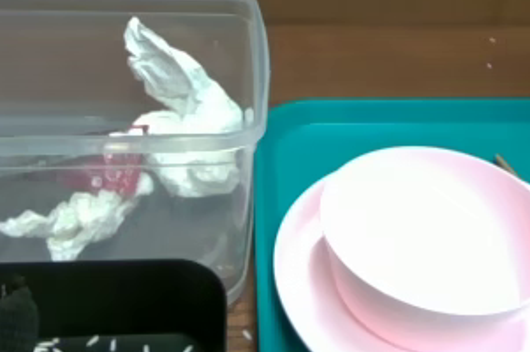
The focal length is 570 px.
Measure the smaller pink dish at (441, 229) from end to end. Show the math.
Physical size: about 11.3 cm
Edge pixels: (350, 161), (511, 321)
Size in the image = sqrt((511 - 350)^2 + (321 - 161)^2) = 227 px
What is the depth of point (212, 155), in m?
0.254
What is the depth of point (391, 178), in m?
0.318
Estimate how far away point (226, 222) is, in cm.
28.8
